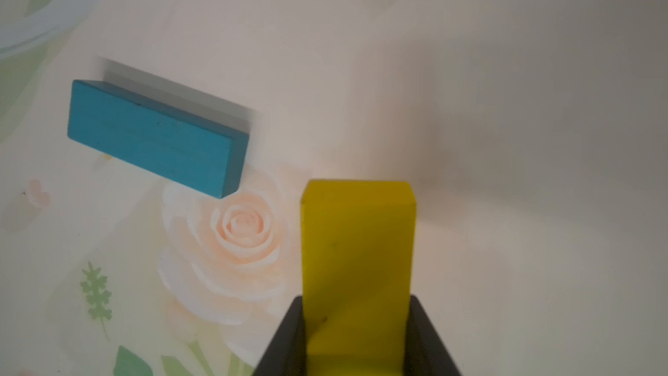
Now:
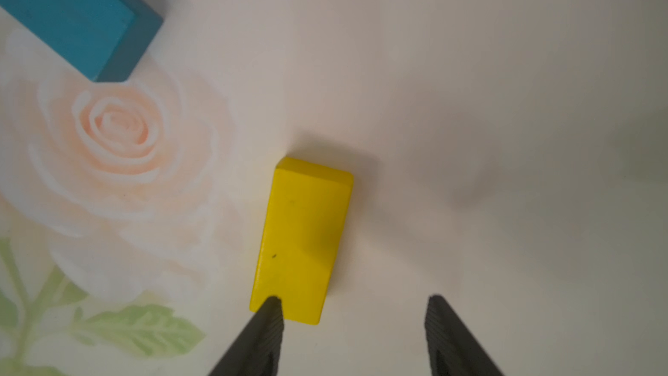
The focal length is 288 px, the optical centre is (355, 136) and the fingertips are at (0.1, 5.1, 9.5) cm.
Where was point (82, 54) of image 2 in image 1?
[208, 182]
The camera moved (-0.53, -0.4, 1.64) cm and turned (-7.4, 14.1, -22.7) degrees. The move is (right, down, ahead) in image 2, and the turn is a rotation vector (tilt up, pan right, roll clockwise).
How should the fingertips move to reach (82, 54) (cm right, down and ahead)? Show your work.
In image 1: (208, 182)
Lens distortion: small, but non-square pixels can throw off triangulation
Estimated depth ≈ 10.0 cm
Right of the camera = (x − centre x) × depth ÷ focal length = (82 − 355) × 10.0 ÷ 288 = -9.5 cm
Down from the camera = (y − centre y) × depth ÷ focal length = (54 − 136) × 10.0 ÷ 288 = -2.8 cm
From the fingertips = (right, down, depth) − fingertips = (-9.5, -2.8, 10.0) − (0.1, 5.1, 9.5) = (-9.6, -7.9, 0.5) cm
Between the fingers? no
